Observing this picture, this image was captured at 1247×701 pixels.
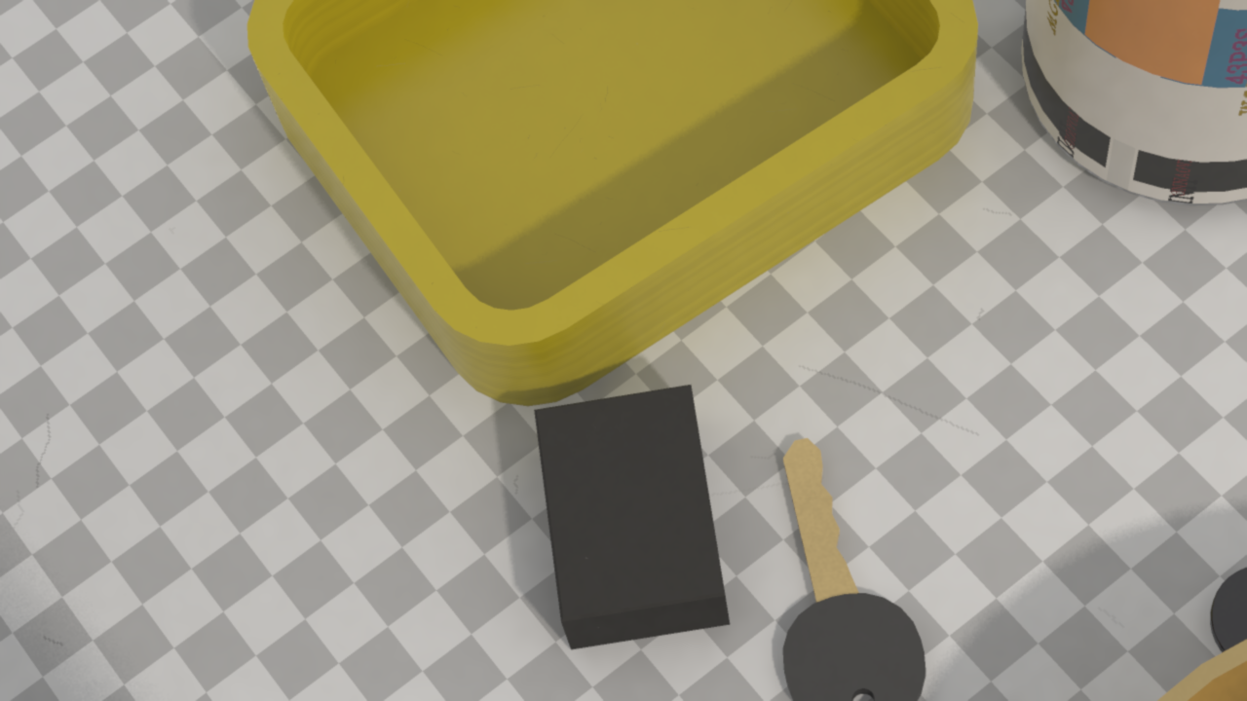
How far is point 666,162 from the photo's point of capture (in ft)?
1.528

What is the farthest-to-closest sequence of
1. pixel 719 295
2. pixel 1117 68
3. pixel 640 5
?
1. pixel 640 5
2. pixel 719 295
3. pixel 1117 68

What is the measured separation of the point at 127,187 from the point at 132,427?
54 mm

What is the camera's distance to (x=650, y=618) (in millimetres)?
417

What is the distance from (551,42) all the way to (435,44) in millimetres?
24

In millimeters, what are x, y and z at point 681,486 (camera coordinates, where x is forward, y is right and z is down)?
(421, 10, 24)

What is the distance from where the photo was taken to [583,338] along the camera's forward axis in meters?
0.432

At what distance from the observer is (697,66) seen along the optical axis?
475mm

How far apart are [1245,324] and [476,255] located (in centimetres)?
14.6

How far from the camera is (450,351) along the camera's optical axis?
44.4 cm

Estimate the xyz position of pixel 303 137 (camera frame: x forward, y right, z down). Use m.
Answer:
(0.456, -0.062, -0.041)

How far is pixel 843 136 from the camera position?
1.436 feet

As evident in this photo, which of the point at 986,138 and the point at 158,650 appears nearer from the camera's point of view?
the point at 158,650

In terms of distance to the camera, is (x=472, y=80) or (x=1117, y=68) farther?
(x=472, y=80)

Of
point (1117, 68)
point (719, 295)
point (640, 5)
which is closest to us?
point (1117, 68)

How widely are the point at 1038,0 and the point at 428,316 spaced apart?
0.416ft

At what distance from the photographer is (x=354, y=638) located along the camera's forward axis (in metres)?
0.431

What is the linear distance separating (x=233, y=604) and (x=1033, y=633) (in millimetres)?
145

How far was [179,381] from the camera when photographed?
45.8 cm

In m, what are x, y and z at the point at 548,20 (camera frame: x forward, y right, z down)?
(0.483, -0.015, -0.067)

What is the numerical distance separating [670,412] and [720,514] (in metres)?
0.022

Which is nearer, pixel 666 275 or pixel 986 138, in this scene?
pixel 666 275

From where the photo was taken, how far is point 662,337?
45.2 cm
